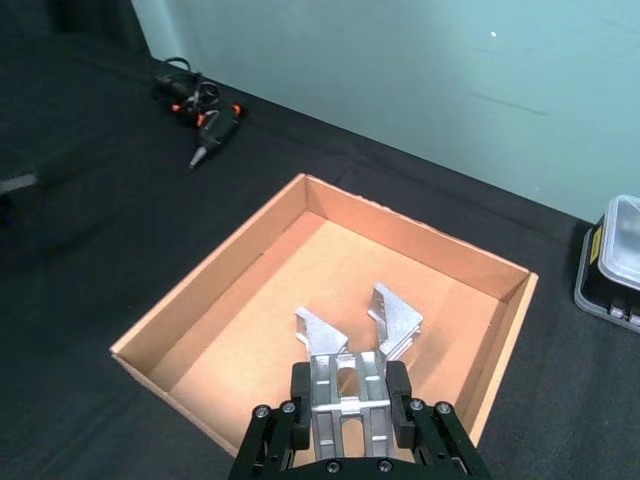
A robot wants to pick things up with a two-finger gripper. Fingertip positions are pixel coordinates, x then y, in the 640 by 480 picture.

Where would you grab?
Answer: [[449, 388], [502, 419]]

